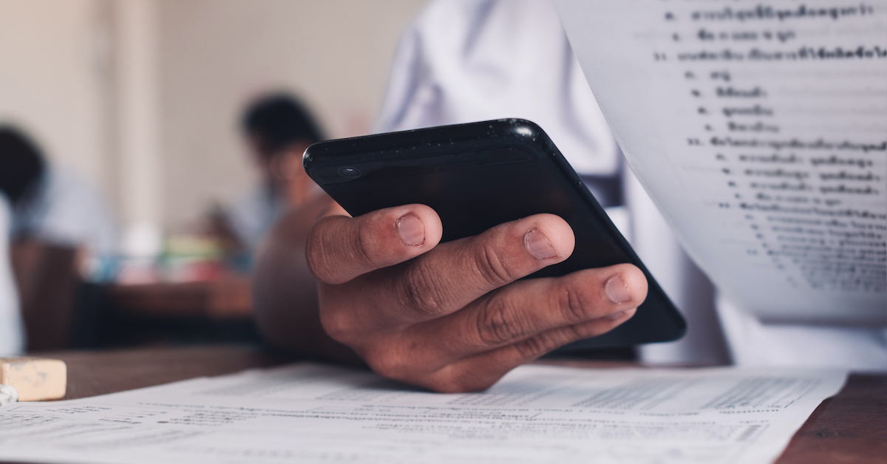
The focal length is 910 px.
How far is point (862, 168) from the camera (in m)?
0.328
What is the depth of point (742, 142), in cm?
33.0
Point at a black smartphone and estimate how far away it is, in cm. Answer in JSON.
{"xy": [488, 199], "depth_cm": 33.1}
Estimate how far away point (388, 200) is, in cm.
33.8
